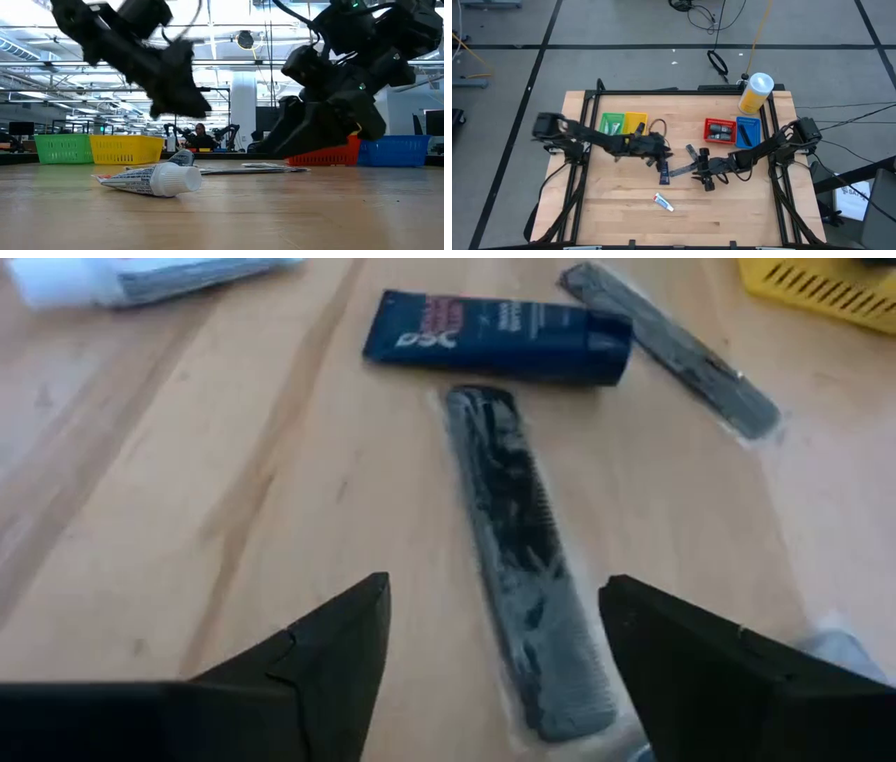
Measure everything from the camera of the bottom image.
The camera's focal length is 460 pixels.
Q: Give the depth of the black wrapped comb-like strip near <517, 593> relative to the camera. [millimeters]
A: The camera is 141mm from the black wrapped comb-like strip near <517, 593>.
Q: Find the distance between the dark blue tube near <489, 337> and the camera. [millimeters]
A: About 174mm from the camera.
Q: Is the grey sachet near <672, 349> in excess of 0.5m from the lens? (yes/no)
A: No
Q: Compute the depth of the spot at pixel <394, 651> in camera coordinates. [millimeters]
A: The camera is 127mm from the spot at pixel <394, 651>.
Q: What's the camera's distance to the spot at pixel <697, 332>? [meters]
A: Roughly 0.238m from the viewpoint.
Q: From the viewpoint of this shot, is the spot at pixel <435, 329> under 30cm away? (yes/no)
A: Yes
